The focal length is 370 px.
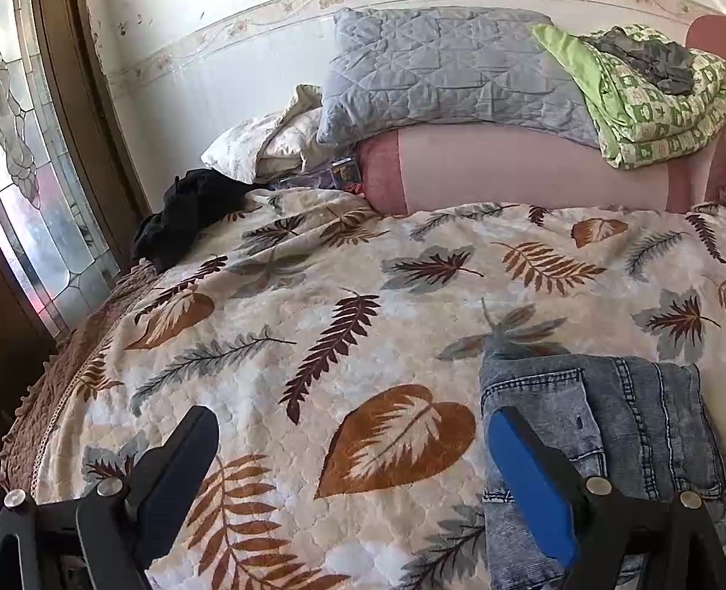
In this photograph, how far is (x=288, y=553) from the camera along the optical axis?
0.786ft

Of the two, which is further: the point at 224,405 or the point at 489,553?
the point at 224,405

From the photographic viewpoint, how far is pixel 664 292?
1.334 ft

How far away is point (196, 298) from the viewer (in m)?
0.534

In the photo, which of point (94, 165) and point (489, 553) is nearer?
point (489, 553)

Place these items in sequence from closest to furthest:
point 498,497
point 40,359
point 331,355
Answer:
point 498,497 → point 331,355 → point 40,359

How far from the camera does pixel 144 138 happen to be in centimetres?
110.2

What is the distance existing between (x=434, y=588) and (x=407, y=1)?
3.719 feet

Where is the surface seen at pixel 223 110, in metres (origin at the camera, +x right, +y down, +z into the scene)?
(-0.438, -0.594, 1.011)

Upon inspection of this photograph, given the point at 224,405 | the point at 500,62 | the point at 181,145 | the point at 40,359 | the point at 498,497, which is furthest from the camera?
the point at 181,145

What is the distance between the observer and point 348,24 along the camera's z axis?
72.6cm

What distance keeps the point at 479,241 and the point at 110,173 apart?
46.77 inches

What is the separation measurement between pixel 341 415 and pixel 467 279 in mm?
277

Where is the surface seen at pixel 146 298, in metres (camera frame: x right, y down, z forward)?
(-0.410, 0.003, 0.615)

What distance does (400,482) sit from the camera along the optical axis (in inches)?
10.86

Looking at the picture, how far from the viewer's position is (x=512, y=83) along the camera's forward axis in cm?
59.7

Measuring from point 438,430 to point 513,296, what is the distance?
234 mm

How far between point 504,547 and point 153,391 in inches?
16.86

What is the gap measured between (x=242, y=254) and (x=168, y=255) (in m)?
0.187

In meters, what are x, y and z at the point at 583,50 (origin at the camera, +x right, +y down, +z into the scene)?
(0.461, -0.512, 0.537)

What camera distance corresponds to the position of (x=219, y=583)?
0.732 feet

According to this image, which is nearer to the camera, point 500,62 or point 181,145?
point 500,62

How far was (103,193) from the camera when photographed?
0.988m
